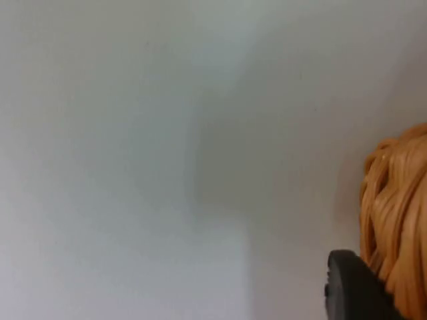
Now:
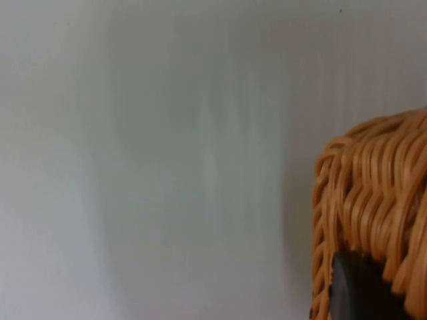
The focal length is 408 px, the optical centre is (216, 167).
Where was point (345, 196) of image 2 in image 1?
moved
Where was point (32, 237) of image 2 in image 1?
[70, 290]
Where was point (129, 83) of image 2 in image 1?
[223, 134]
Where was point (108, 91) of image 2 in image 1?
[196, 139]
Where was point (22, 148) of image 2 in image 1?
[83, 186]
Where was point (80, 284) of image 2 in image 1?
out of view
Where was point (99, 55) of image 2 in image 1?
[195, 96]
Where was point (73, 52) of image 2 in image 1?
[167, 87]
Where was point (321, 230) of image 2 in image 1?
moved
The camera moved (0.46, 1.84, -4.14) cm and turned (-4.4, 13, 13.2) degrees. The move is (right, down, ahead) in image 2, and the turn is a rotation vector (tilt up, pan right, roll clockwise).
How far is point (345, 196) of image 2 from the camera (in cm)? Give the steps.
Match in image 1: it moved, so can't triangulate
Depth by eye ≈ 14.4 cm
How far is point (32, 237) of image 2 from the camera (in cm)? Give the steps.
Match in image 1: (70, 290)
Lens distortion: small
Without the rotation = (70, 290) rotated by (4.4, -13, -13.2) degrees = (-7, 311)
Disparity in y = 311 − 237 = 74 px
Pixels from centre = 311 − 167 = 144 px
Depth = (focal length × move down − pixels from centre × move ahead) ÷ disparity = (408 × 1.84 − 144 × (-4.14)) ÷ 74 = (750.72 − (-596.16)) ÷ 74 = 1346.88 ÷ 74 = 18.2 cm
